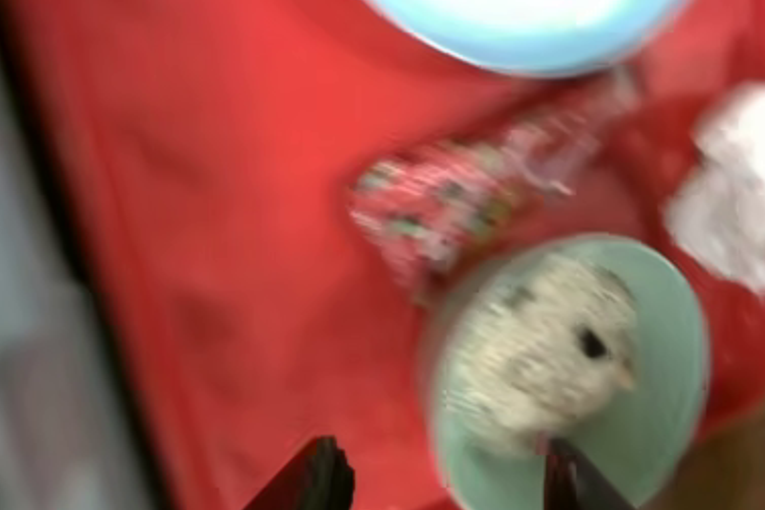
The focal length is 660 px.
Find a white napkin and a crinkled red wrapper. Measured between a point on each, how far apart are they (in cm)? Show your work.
White napkin: pixel (749, 181), depth ≈ 28.0 cm
Crinkled red wrapper: pixel (467, 198), depth ≈ 25.6 cm
Difference across the image ≈ 12.1 cm
Depth difference = 28.0 - 25.6 = 2.4 cm
Total distance = sqrt(difference across the image^2 + depth difference^2) = sqrt(12.1^2 + 2.4^2) = 12.3 cm
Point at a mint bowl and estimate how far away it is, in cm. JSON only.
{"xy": [660, 407], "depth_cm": 28.3}
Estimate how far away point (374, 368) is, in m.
0.26
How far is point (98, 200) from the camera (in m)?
0.20
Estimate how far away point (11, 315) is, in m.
0.16
